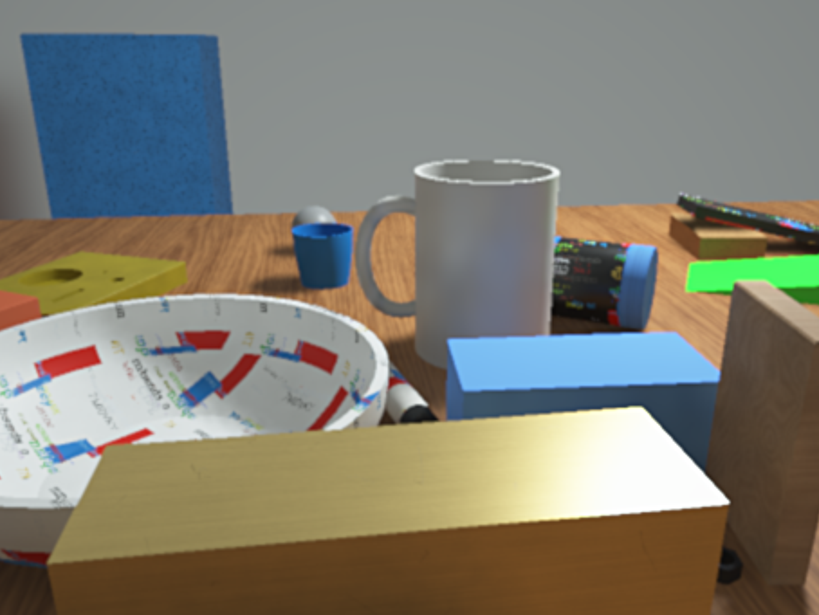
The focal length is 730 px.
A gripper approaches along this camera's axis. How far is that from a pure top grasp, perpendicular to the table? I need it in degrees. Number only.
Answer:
70
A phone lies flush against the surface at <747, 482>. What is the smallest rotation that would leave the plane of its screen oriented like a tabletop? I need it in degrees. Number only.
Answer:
90
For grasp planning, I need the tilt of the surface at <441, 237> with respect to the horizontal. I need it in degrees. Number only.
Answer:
90
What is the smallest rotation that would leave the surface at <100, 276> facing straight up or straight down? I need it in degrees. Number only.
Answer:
0
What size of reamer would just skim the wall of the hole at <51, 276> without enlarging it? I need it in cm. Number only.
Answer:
4
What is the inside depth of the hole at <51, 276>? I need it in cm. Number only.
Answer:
1
